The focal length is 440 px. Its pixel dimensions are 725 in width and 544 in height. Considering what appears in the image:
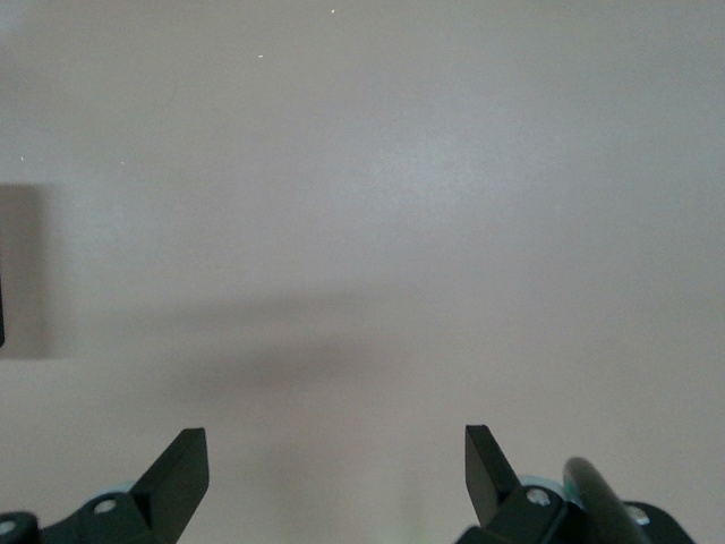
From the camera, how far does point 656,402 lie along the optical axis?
641mm

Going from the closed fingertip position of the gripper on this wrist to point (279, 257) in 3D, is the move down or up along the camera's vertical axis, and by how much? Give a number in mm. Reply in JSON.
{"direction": "up", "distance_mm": 82}

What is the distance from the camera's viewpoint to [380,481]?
661mm

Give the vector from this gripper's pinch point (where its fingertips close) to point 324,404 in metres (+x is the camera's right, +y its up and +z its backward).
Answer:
(-0.050, -0.133, -0.485)

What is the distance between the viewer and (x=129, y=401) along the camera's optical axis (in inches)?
25.68

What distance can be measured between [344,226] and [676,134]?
47.5cm

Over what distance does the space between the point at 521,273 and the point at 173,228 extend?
0.499 meters

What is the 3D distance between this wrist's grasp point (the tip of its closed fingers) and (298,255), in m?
0.476

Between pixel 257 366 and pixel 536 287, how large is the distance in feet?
1.375

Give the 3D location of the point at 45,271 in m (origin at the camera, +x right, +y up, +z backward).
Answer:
(-0.465, 0.003, -0.631)

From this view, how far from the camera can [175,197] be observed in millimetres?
617

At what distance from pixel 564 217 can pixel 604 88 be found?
180 mm

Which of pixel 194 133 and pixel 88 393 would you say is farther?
pixel 88 393

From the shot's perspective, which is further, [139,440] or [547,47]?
[139,440]

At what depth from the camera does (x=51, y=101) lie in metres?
0.604

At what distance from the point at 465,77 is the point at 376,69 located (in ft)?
0.396

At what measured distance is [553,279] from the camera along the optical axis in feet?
2.043

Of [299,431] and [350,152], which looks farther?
[299,431]

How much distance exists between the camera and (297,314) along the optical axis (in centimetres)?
63.3

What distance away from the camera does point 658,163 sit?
0.602m

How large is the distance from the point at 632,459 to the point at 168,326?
2.356 feet

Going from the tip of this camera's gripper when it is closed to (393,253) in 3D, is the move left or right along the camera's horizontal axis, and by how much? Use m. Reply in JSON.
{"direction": "right", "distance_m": 0.051}

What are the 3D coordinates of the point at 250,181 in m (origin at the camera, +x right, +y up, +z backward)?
(-0.160, 0.129, -0.613)

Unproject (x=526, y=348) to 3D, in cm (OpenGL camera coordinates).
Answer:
(23.3, -10.8, -63.4)

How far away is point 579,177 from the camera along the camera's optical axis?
0.606 m
